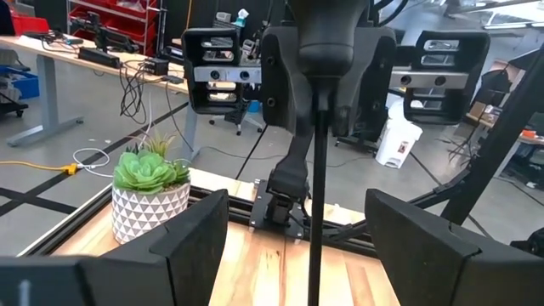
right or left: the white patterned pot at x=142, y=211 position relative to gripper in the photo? left
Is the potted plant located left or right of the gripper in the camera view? left
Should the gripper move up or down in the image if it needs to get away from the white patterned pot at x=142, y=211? up
